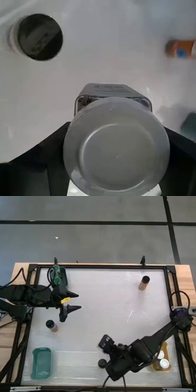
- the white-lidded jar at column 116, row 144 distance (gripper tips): 0.039 m
